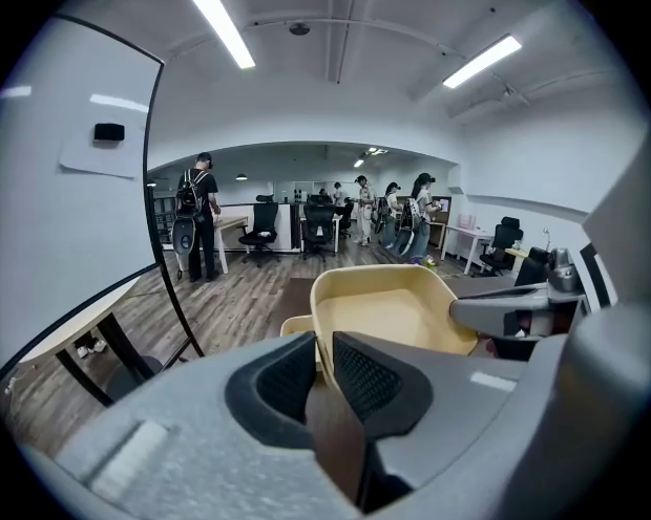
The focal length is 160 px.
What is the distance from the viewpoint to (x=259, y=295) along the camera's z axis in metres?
1.743

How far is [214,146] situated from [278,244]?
2.358 metres

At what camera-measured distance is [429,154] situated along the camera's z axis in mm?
2418

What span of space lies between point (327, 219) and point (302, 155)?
3.187 metres

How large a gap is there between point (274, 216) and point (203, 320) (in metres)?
1.925

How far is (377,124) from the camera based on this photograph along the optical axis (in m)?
2.251

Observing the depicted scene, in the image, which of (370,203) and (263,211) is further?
(370,203)

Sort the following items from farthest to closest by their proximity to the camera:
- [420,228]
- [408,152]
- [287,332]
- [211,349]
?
[408,152] > [420,228] > [211,349] > [287,332]

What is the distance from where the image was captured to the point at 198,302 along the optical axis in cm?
148.1

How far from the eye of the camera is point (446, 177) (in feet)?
10.026

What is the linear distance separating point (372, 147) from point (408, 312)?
3275mm

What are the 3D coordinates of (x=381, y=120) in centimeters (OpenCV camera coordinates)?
(103.4, -254.6, 222.0)

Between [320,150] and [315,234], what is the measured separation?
3.404 meters

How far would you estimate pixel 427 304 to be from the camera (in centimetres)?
15.7

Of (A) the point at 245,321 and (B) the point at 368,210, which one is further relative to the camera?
(B) the point at 368,210

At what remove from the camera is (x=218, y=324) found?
124.4 centimetres

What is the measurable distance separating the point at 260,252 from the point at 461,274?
3.832 meters

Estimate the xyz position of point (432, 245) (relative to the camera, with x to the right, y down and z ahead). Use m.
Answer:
(2.911, -0.378, 3.860)

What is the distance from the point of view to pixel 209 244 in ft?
5.782

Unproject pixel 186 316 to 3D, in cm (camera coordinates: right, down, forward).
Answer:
(-141.4, 58.2, 125.3)

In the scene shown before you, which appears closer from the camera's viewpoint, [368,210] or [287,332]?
[287,332]

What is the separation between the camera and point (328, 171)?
4.549 m

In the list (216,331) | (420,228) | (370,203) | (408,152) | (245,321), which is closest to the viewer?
(216,331)
